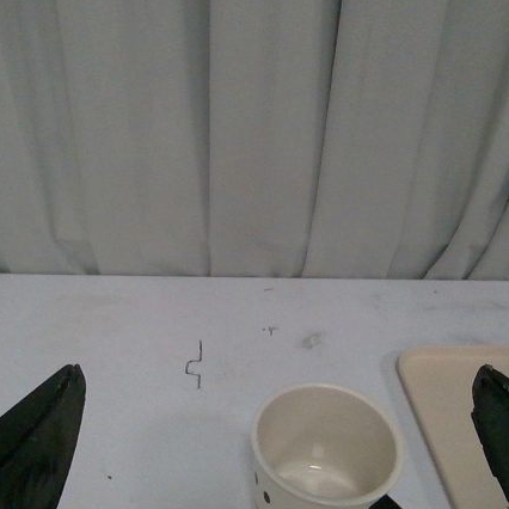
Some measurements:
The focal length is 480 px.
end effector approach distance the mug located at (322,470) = 16.9 centimetres
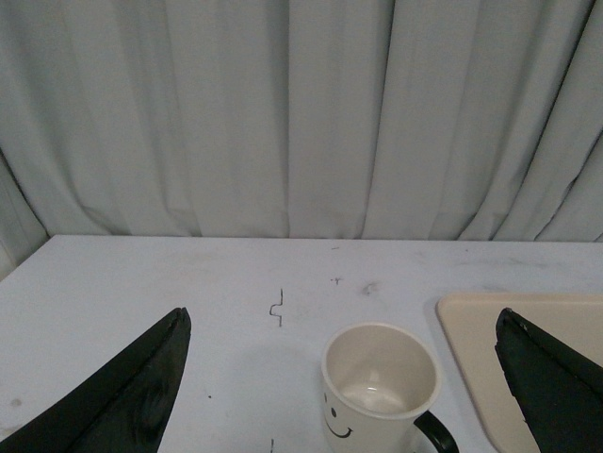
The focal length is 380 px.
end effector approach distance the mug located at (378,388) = 17.1 centimetres
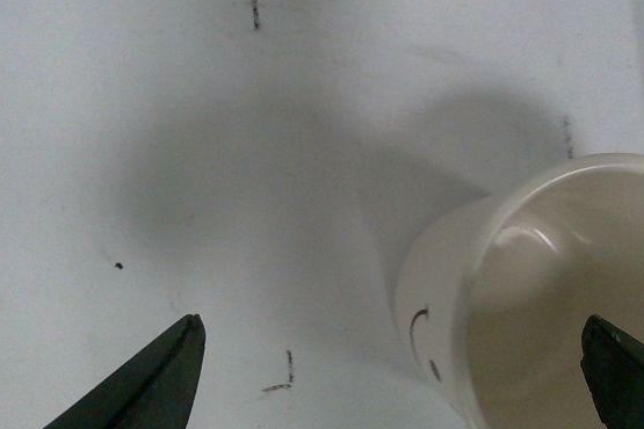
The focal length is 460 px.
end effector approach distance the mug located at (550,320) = 7.5 centimetres
